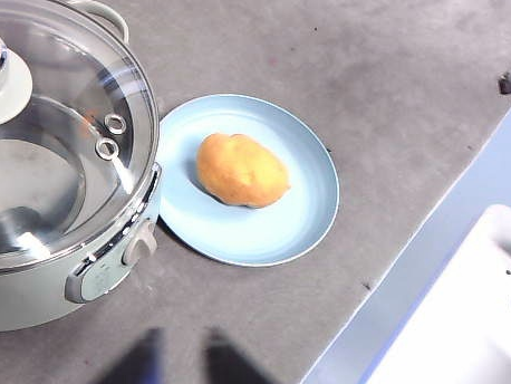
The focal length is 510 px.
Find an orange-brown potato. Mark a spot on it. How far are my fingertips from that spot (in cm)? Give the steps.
Where the fingertips would meet: pixel (183, 344), depth ≈ 13.3 cm
Orange-brown potato: pixel (240, 173), depth ≈ 46.4 cm
Ahead = object depth - fingertip depth = 46.4 - 13.3 = 33.1 cm
Right of the fingertips ≈ 5.2 cm
Down from the fingertips ≈ -8.9 cm
Total distance = √(ahead² + right² + down²) = √(33.1² + 5.2² + (-8.9)²) = 34.7 cm
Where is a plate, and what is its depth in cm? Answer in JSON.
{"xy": [272, 234], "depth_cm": 49.6}
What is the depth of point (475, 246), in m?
0.531
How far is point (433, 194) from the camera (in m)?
0.554
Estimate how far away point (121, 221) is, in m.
0.348
